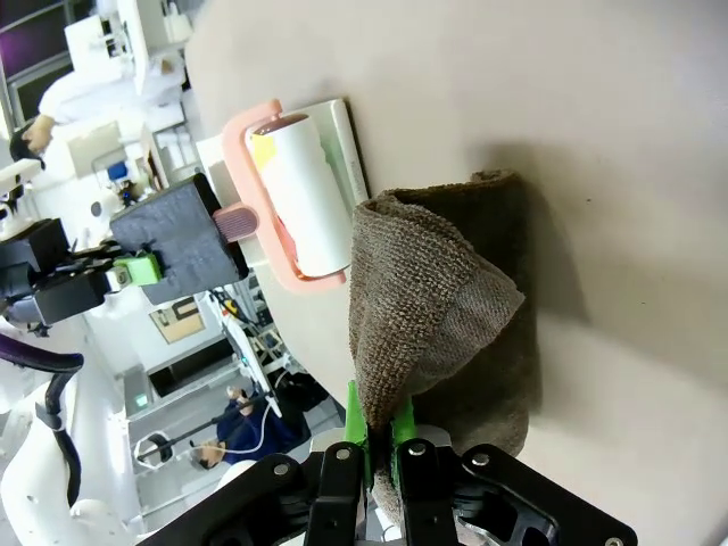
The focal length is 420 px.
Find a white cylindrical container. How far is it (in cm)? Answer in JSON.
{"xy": [297, 175], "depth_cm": 25.9}
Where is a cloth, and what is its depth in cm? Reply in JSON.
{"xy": [440, 313], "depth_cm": 11.3}
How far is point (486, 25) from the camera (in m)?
0.148
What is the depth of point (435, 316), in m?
0.113
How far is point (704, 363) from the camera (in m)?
0.123
